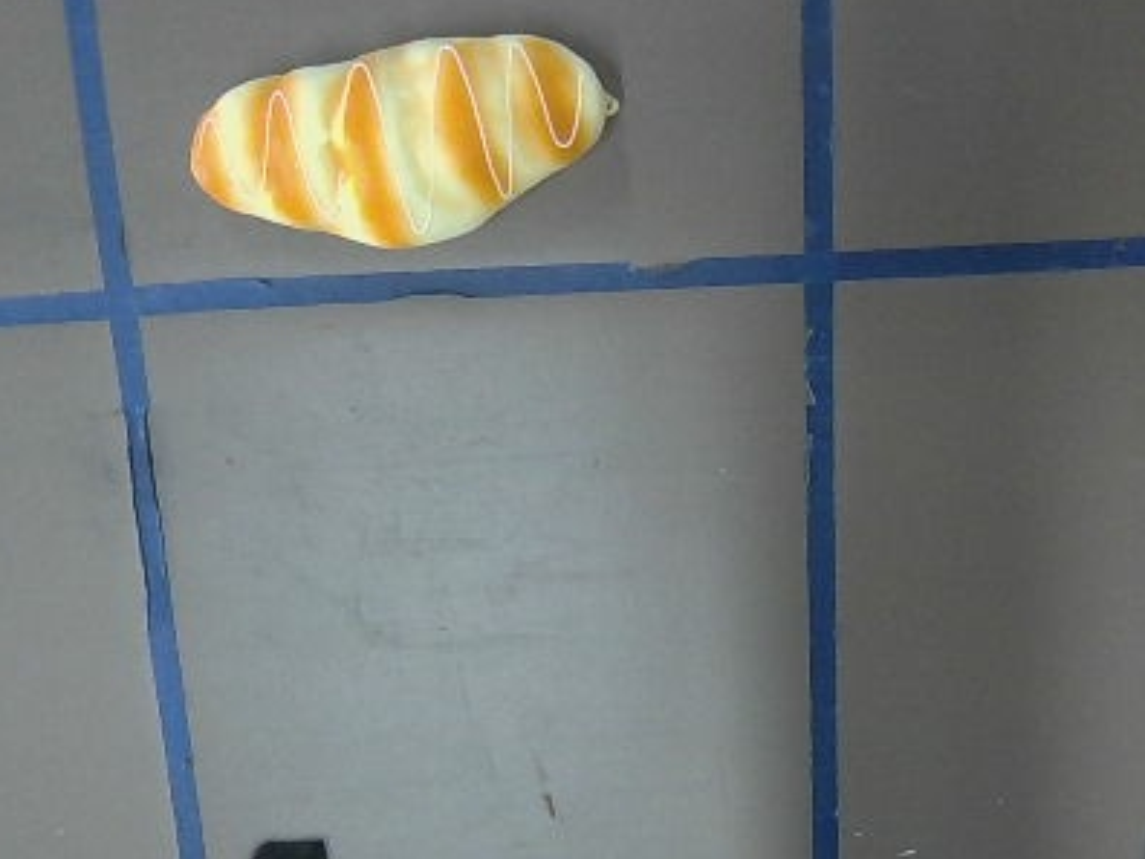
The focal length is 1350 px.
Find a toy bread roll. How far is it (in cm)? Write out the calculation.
Location: (403, 146)
Endpoints: (209, 193), (611, 97)
Span in pixels = √((611 − 209)² + (193 − 97)²) = 413 px
True span ≈ 13.1 cm
Depth = focal length × true span / span in pixels = 1350 × 13.1 / 413 = 42.8 cm
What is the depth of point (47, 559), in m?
0.484
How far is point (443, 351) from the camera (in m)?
0.462
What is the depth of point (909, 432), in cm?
46.4
